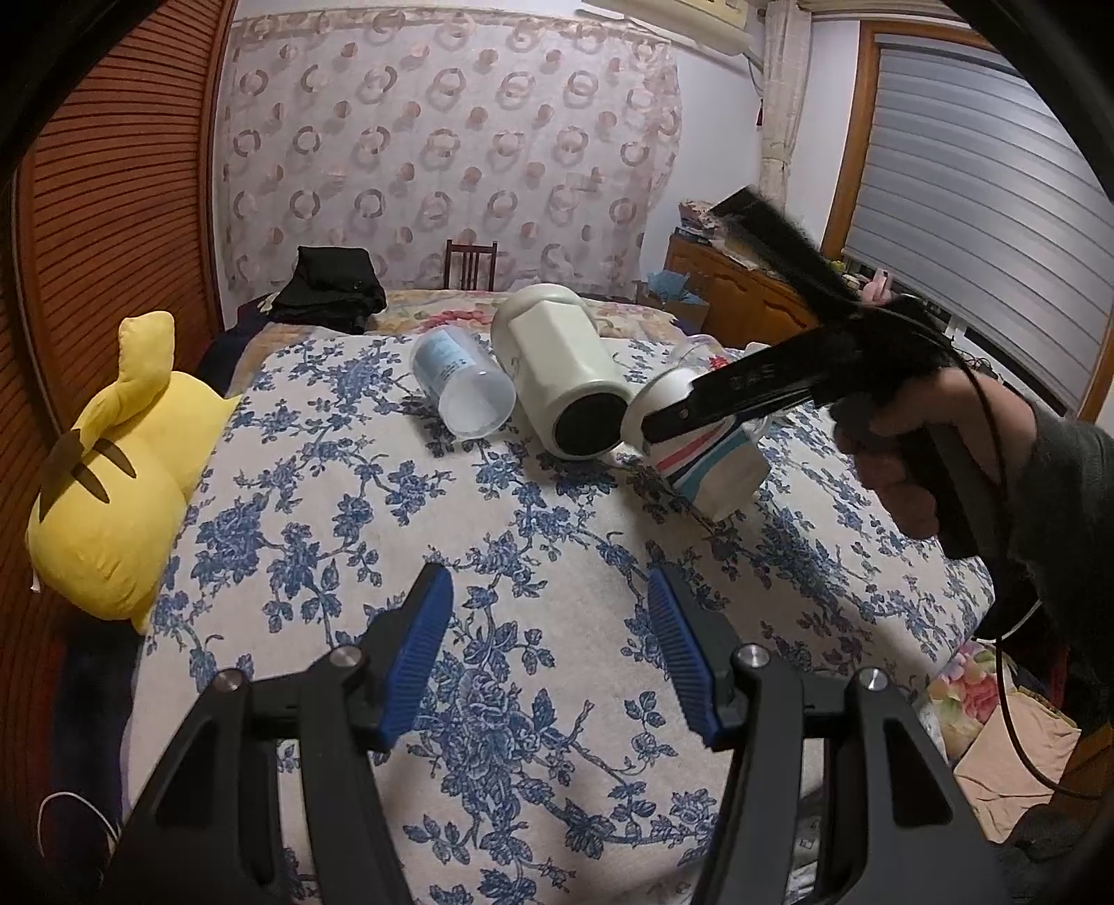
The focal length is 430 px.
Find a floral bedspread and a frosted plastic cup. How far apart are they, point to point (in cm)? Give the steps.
Floral bedspread: pixel (551, 771), depth ≈ 13.8 cm
Frosted plastic cup: pixel (470, 390), depth ≈ 27.7 cm
Gap across the image ≈ 17.9 cm
Depth gap = 27.7 − 13.8 = 13.9 cm
Total distance = √(gap across the image² + depth gap²) = √(17.9² + 13.9²) = 22.7 cm
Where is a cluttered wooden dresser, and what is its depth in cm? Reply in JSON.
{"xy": [752, 306], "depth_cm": 164.1}
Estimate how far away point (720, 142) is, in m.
1.758
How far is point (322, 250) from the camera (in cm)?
104.1
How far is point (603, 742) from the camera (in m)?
0.151
